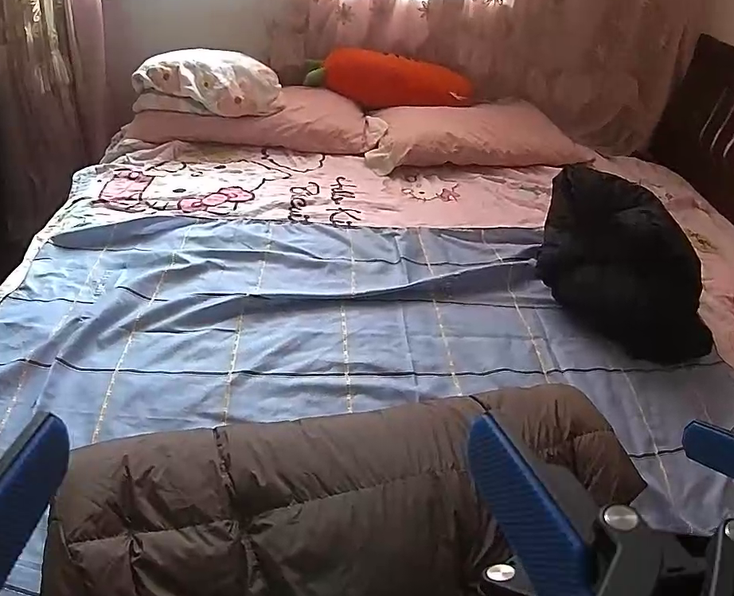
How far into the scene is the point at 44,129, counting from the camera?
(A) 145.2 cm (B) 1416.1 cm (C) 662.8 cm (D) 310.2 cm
A

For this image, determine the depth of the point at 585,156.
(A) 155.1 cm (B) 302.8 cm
A

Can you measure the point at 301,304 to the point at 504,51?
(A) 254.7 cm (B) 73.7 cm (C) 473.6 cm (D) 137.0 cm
D

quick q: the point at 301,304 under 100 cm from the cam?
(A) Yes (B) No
A

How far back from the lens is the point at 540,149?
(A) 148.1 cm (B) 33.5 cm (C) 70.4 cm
A

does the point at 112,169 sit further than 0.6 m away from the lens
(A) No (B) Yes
B

